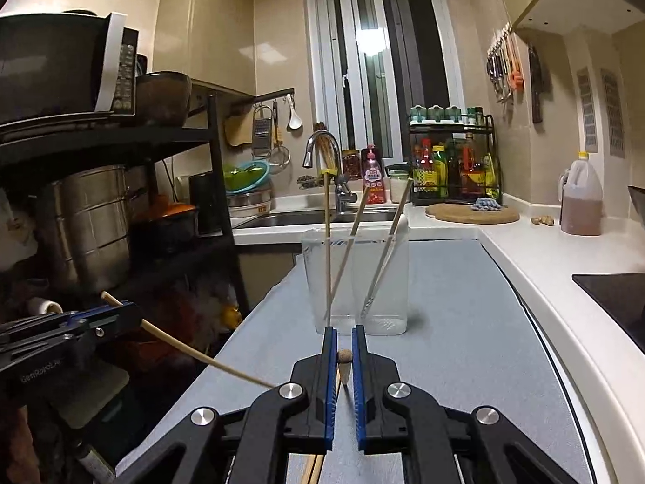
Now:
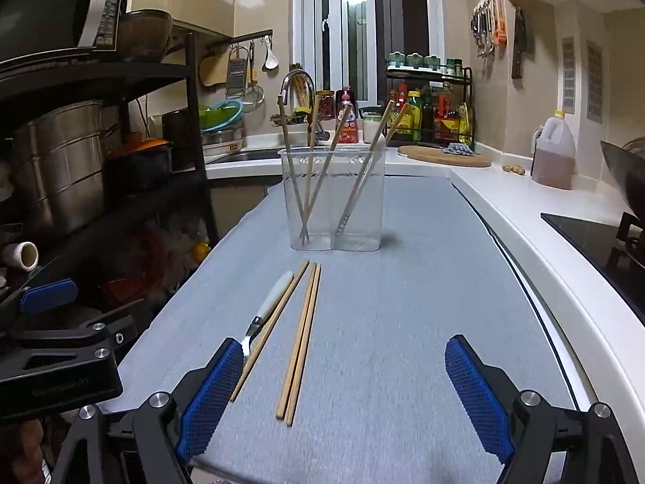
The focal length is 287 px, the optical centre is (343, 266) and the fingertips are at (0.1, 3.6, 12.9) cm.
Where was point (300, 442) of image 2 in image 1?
out of view
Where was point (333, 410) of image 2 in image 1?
out of view
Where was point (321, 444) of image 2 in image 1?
out of view
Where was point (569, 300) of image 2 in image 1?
[599, 385]
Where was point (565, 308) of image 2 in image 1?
[596, 394]
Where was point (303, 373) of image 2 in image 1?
[321, 472]
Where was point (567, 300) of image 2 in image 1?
[598, 385]
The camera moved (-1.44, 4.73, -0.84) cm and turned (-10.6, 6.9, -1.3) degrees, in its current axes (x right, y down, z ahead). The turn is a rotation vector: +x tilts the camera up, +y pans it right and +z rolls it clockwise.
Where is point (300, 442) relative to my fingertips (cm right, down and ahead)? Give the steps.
Same point in image 1: out of view, so can't triangulate
Estimated depth: about 18.4 cm
Right of the camera: about -3.2 cm
Down from the camera: about 13.2 cm
From the fingertips = (right, down, depth) - fingertips = (-3.2, 13.2, 18.4) - (0.1, 3.6, 12.9) = (-3.3, 9.6, 5.5) cm
Between the fingers? no
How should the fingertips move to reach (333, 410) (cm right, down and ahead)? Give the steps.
Same point in image 1: out of view, so can't triangulate
Estimated depth: about 21.0 cm
Right of the camera: about -0.8 cm
Down from the camera: about 11.5 cm
From the fingertips = (right, down, depth) - fingertips = (-0.8, 11.5, 21.0) - (0.1, 3.6, 12.9) = (-0.9, 7.9, 8.1) cm
Between the fingers? no
